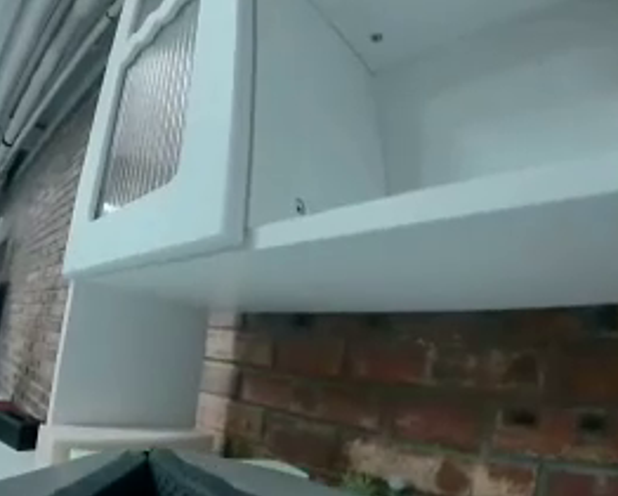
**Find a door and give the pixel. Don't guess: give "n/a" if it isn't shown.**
(159, 102)

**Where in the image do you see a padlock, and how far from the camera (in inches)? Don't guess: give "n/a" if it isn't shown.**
n/a

